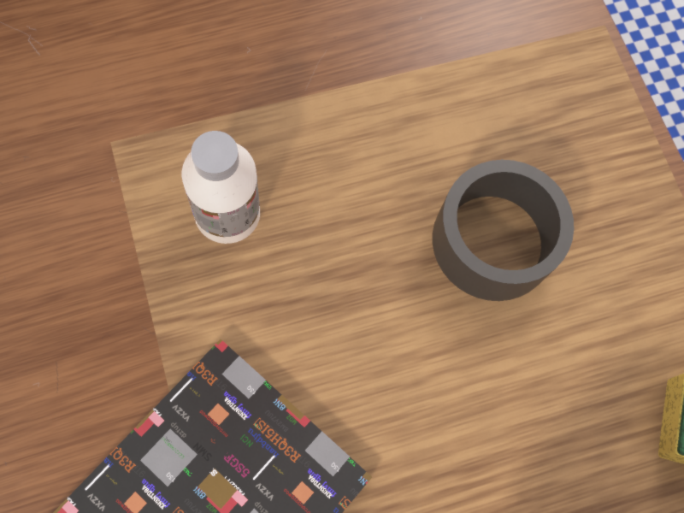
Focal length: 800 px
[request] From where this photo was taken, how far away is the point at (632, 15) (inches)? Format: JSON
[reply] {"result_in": 59.2}
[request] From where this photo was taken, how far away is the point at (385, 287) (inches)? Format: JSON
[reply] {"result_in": 24.0}
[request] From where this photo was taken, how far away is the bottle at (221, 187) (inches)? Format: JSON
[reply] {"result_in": 20.9}
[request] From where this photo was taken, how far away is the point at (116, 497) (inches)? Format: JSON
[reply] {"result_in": 21.1}
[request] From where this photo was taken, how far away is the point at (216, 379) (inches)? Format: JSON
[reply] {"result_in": 22.2}
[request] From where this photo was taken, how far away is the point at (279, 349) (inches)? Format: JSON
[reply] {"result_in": 23.2}
